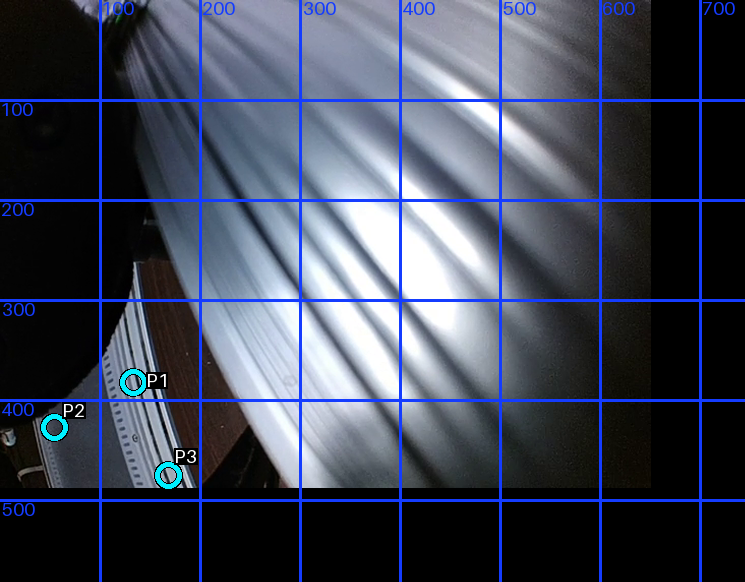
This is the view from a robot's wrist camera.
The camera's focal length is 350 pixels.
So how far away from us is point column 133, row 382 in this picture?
approximately 35.4 cm
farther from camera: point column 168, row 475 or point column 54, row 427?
point column 54, row 427
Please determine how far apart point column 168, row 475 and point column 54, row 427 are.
approximately 39.6 cm
